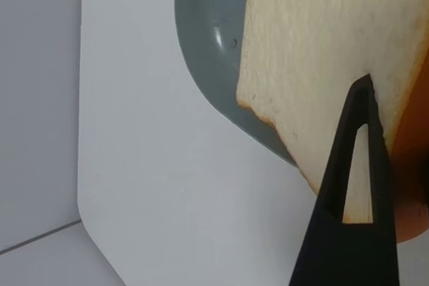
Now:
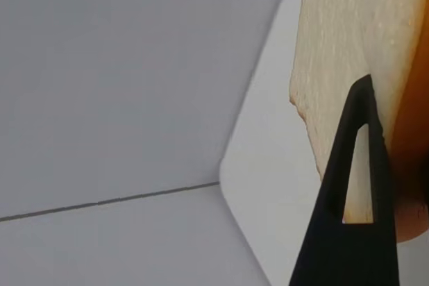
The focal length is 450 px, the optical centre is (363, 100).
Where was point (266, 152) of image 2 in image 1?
[116, 179]
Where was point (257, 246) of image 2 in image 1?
[135, 282]
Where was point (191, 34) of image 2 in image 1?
out of view
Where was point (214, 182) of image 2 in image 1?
[76, 220]
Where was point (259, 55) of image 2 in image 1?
[80, 66]
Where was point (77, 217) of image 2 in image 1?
out of view
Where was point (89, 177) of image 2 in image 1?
out of view
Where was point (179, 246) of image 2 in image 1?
out of view
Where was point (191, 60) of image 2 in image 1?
out of view
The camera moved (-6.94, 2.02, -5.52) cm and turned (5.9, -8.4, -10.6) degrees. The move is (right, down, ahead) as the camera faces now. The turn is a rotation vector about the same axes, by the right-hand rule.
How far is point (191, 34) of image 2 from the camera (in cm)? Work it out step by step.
Same point in image 1: out of view, so can't triangulate
Depth ≈ 40.4 cm
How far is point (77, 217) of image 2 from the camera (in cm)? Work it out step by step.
Same point in image 1: out of view, so can't triangulate
Depth ≈ 43.6 cm
